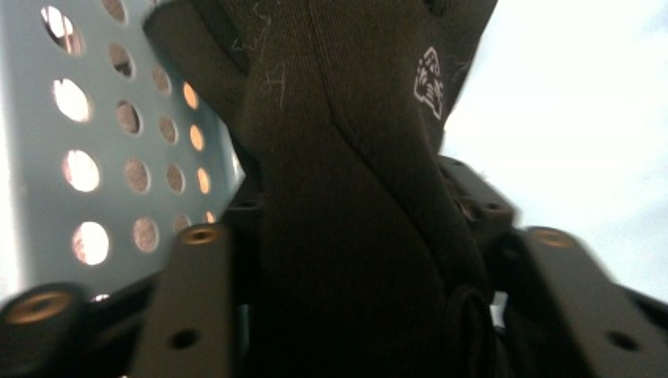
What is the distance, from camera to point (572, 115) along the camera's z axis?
119 mm

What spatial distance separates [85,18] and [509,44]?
0.13m

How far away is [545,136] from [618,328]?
0.09m

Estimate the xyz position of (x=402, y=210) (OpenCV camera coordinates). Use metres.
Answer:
(0.014, 0.004, 0.069)

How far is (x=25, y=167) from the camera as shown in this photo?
0.06 m

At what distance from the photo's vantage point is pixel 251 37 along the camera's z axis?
74mm

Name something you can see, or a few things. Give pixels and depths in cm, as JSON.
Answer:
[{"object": "black glove", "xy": [347, 181], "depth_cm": 7.0}]

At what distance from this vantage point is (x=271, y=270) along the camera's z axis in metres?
0.07

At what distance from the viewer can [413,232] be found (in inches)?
2.69

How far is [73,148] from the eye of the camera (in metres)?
0.07

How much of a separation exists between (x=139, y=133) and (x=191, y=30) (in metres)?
0.03

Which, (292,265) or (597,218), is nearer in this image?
(292,265)

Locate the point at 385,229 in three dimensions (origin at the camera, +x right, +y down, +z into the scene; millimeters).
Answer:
(11, 8, 68)

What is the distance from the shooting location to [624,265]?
0.377ft

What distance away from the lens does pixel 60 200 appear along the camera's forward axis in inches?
2.62

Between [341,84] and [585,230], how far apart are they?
106 mm

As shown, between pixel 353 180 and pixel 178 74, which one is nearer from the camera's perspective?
pixel 353 180

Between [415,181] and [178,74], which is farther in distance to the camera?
[178,74]
